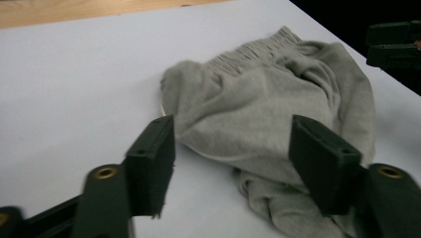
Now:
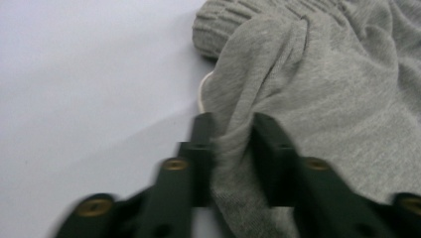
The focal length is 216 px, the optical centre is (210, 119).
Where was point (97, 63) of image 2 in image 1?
[108, 111]
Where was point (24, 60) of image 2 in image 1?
[68, 108]
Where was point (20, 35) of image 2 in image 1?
[66, 94]
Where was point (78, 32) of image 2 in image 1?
[98, 93]
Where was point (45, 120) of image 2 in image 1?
[78, 140]
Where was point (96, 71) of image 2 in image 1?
[107, 115]
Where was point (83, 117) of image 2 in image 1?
[99, 139]
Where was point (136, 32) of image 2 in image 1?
[131, 93]
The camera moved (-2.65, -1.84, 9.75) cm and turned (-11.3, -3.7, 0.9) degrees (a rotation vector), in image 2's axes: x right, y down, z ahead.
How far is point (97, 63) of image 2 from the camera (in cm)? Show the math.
Same point in image 1: (108, 111)
Lens distortion: small
Corrected for the turn = (108, 111) rotated by (11.3, 3.7, -0.9) degrees = (122, 70)
Shift in x = 122 - 97 = 25 px
Pixels from centre = 122 - 210 = -88 px
Depth = (focal length * move right - pixels from centre * move ahead) / shift = (216 * (-2.65) - (-88) * 9.75) / 25 = (-572.4 - (-858)) / 25 = 285.6 / 25 = 11.4 cm
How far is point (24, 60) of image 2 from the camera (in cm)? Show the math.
Same point in image 1: (68, 108)
Lens distortion: small
Corrected for the turn = (68, 108) rotated by (11.3, 3.7, -0.9) degrees = (83, 68)
Shift in x = 83 - 24 = 59 px
Pixels from centre = 83 - 210 = -127 px
Depth = (focal length * move right - pixels from centre * move ahead) / shift = (216 * (-2.65) - (-127) * 9.75) / 59 = (-572.4 - (-1238.25)) / 59 = 665.85 / 59 = 11.3 cm
